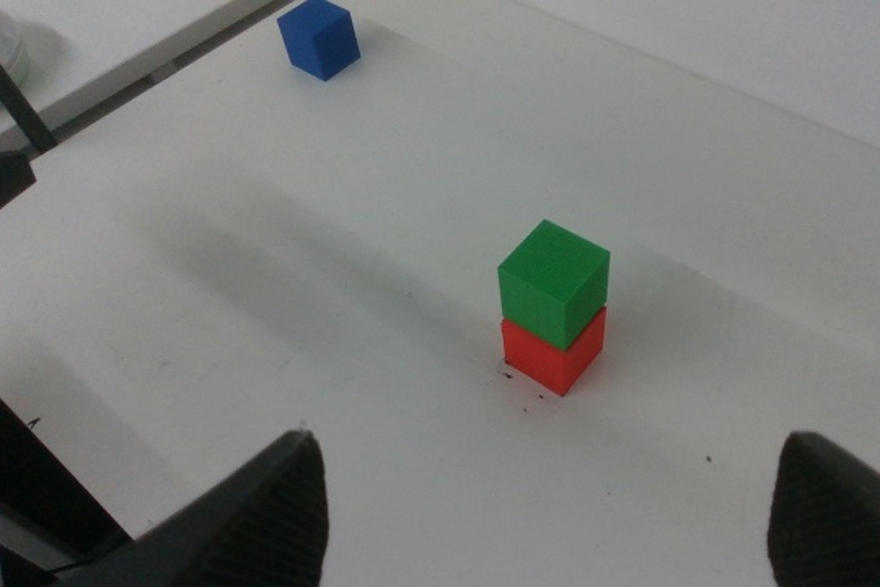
What lateral correction lines the TCP up with the green cube at x=556, y=268?
0.02 m right

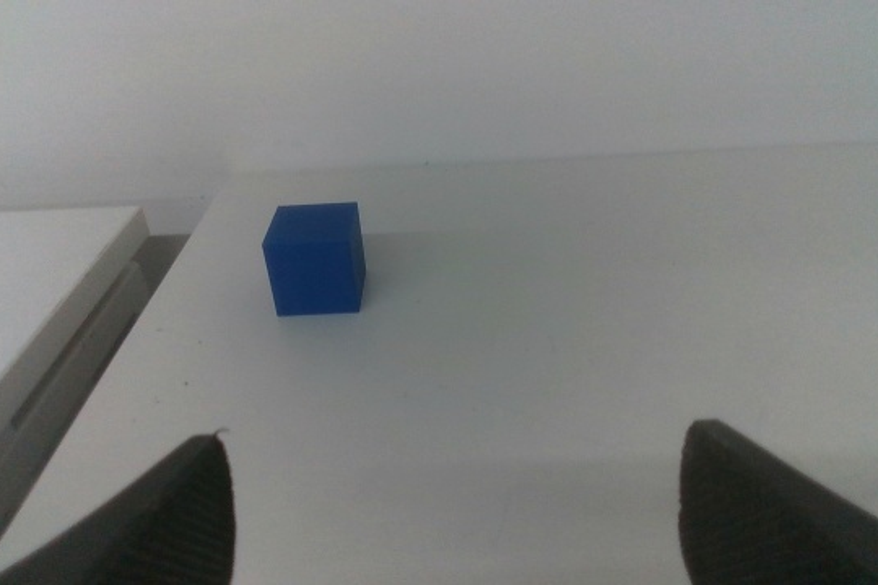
What lateral correction lines the TCP up with the blue cube at x=311, y=242?
0.07 m left

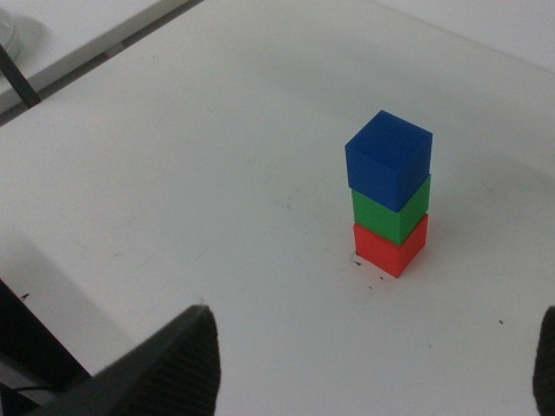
What lateral correction lines the TCP up with the green cube at x=392, y=224?
0.03 m right

